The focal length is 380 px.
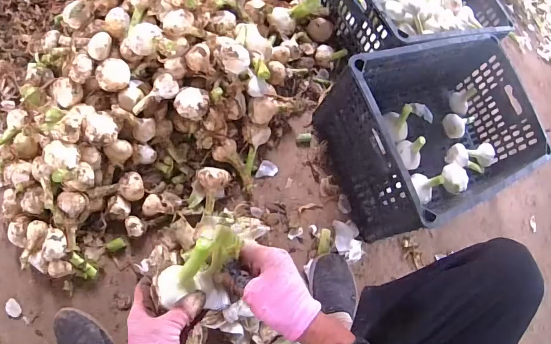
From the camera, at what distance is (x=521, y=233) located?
0.860 meters

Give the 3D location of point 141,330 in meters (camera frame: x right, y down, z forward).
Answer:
(-0.131, 0.160, 0.334)

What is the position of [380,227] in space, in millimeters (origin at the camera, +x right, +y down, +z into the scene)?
(198, 100, 674)

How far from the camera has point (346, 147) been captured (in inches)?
28.78

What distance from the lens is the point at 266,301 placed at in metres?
0.354

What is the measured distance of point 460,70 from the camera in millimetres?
805

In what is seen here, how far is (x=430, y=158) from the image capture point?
2.699 feet

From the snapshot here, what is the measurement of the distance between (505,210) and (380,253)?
0.407 meters

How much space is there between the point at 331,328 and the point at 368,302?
0.233 metres

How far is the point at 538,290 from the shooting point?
33.4 centimetres

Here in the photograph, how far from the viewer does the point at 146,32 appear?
59.6 cm

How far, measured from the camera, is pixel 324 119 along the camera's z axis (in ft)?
2.521

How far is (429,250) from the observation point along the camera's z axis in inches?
30.27

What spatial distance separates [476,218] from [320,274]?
0.452 m

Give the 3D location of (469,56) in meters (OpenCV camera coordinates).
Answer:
(0.461, -0.270, 0.757)
